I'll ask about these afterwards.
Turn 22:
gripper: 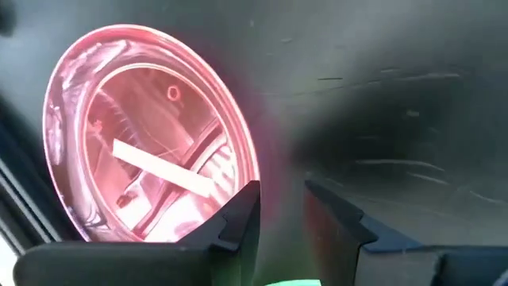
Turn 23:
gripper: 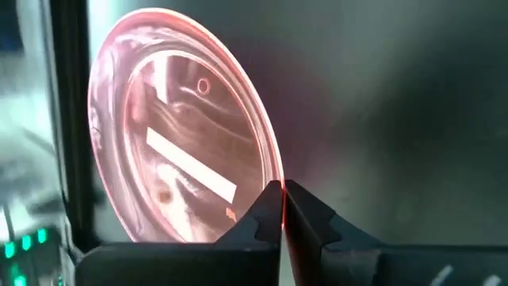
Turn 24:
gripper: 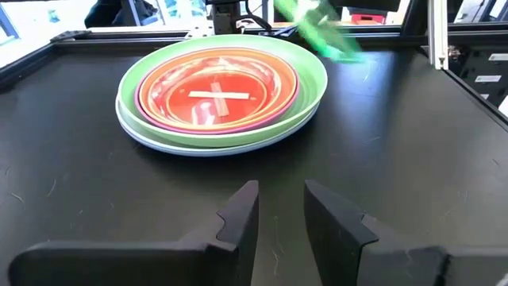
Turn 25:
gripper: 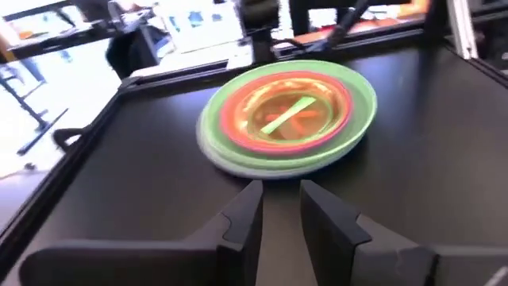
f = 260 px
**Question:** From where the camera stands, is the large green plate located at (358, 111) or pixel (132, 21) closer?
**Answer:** I'd say the large green plate located at (358, 111).

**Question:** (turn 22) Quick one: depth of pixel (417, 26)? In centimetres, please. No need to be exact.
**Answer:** About 11 cm from the camera.

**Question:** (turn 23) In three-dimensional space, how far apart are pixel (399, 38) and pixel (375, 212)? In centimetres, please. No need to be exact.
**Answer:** Approximately 10 cm.

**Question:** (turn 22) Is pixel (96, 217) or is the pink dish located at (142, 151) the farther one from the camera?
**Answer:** That would be pixel (96, 217).

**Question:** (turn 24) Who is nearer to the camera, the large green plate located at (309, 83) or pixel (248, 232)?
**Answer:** Pixel (248, 232).

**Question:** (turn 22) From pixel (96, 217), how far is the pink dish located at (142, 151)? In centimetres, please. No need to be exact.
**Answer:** About 8 cm apart.

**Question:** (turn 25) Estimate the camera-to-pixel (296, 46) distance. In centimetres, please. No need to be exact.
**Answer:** 59 cm from the camera.

